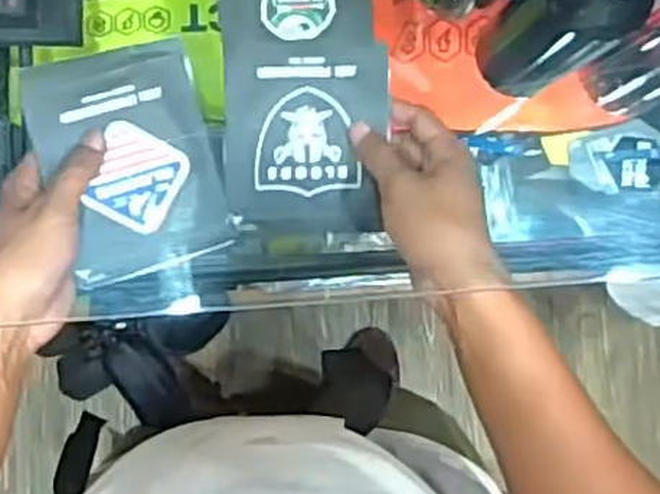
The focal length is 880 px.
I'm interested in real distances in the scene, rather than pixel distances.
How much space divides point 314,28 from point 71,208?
22.8 centimetres

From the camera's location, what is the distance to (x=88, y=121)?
1.812ft

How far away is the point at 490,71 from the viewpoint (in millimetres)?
650

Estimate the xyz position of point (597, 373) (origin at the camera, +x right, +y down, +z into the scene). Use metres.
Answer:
(0.459, 0.219, 1.572)

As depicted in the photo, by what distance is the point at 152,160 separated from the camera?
571 millimetres

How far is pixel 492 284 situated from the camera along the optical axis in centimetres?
52.5

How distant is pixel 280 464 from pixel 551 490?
15.4 cm

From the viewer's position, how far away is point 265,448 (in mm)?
471

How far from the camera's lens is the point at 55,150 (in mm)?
546

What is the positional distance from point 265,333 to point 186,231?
905 mm

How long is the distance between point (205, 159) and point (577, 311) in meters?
1.103

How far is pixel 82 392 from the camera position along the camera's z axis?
94.9cm

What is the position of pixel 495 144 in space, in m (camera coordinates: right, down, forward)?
(0.154, -0.097, 0.843)

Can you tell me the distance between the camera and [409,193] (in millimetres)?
547

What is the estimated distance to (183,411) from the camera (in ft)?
3.084

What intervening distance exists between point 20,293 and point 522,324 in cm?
28.9

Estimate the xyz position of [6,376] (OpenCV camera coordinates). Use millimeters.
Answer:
(-188, 75, 502)

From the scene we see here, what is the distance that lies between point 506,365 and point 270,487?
0.166 meters
